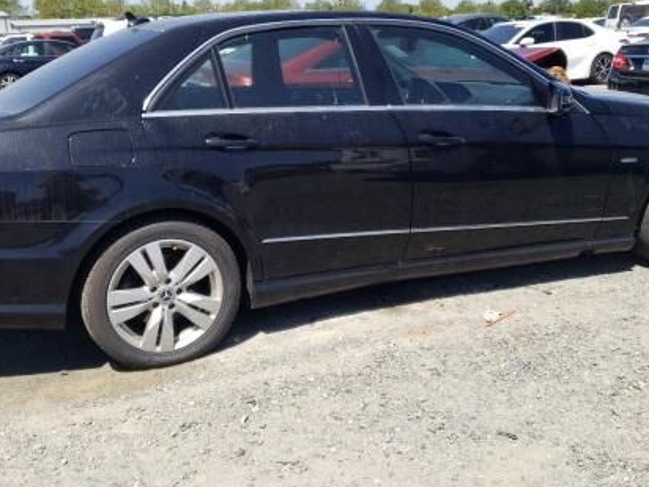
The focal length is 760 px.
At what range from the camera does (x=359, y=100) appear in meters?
3.80

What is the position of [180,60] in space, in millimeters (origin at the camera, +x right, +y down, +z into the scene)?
(-665, -843, 3476)

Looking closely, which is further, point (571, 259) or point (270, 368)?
point (571, 259)

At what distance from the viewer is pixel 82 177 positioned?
3.23 m

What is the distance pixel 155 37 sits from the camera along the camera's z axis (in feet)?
11.7

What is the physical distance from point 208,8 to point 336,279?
242 ft

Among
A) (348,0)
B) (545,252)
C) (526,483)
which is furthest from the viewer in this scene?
(348,0)

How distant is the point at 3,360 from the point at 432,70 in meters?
2.64

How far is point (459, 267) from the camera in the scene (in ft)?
13.7

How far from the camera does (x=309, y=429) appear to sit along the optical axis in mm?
3068

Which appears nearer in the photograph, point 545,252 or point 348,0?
point 545,252

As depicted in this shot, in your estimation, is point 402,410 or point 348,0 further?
point 348,0

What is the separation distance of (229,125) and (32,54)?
2057cm

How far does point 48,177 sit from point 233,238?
892mm

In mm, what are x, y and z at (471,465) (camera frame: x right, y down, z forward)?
(532, 803, 2821)

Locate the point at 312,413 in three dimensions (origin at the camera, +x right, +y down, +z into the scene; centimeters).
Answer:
(-5, 70, 318)

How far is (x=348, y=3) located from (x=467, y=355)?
3148 centimetres

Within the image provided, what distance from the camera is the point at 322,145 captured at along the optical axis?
3649 millimetres

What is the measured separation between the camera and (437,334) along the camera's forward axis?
3.89 m

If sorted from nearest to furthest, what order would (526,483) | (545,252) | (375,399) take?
(526,483) < (375,399) < (545,252)

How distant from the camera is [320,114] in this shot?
3686 mm

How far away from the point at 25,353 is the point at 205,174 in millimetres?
1322

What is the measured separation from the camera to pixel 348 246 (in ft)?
12.6
